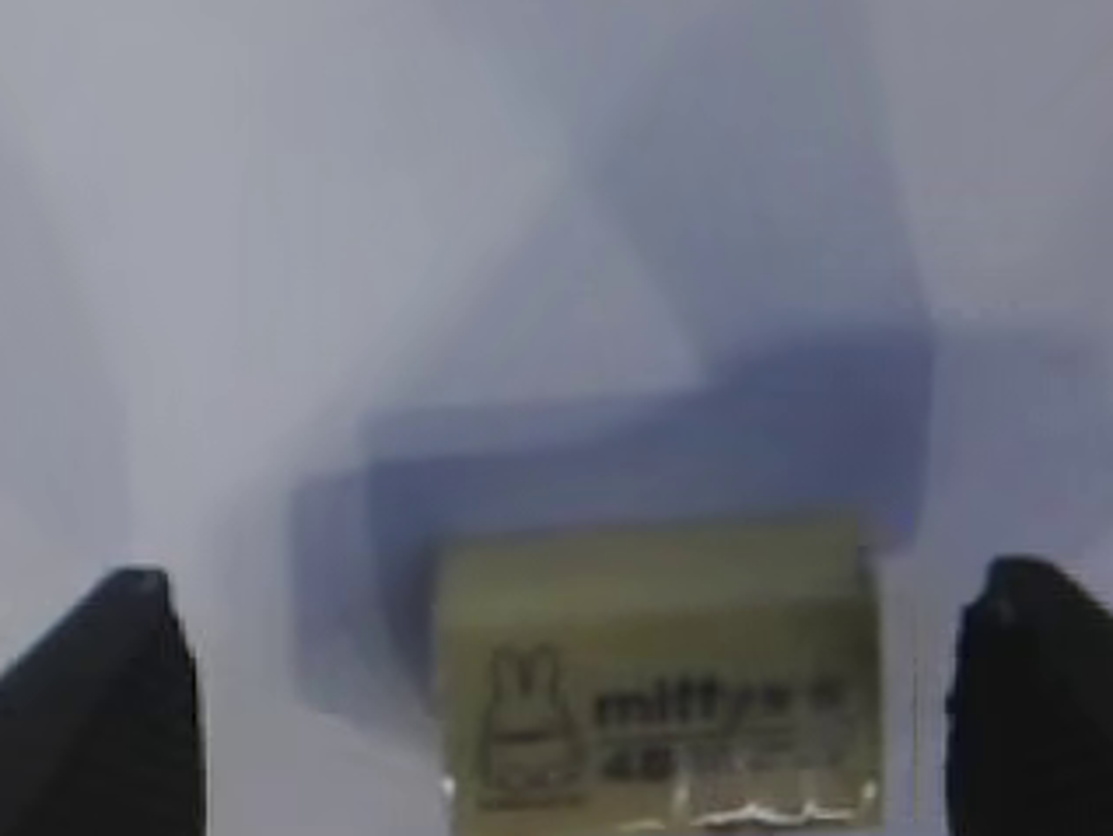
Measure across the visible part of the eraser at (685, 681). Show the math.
True span ≈ 3.1 cm
Edges: (439, 698), (879, 668)
Apparent span = √((879 - 439)² + (698 - 668)²) = 441 px
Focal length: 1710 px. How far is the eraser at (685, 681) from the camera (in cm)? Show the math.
Distance = focal length · true span / apparent span = 1710 · 3.1 / 441 = 12.0 cm
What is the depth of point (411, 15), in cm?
11.7
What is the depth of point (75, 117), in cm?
12.0
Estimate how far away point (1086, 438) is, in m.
0.13
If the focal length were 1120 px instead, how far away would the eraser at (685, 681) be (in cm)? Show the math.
Distance = focal length · true span / apparent span = 1120 · 3.1 / 441 = 7.9 cm
